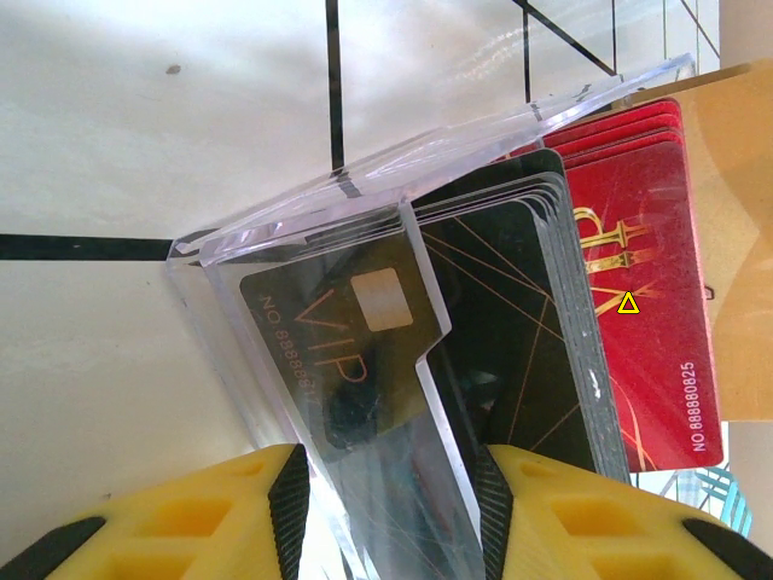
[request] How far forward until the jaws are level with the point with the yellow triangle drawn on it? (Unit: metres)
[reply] 0.028 m
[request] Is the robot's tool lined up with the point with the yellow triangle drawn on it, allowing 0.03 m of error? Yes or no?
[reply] no
